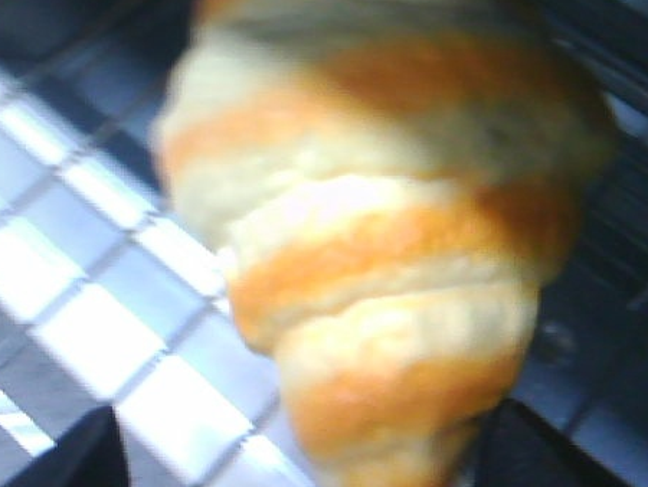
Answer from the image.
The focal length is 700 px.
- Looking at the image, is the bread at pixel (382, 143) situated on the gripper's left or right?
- For alignment with the bread at pixel (382, 143), the direction of travel is right.
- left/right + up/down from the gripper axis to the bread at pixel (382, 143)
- Aligning the claw with the bread at pixel (382, 143) in gripper coordinates takes 0.011 metres to the right and 0.050 metres up.
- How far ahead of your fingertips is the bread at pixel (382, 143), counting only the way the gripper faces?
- The along-axis distance from the fingertips to the bread at pixel (382, 143) works out to 0.013 metres.
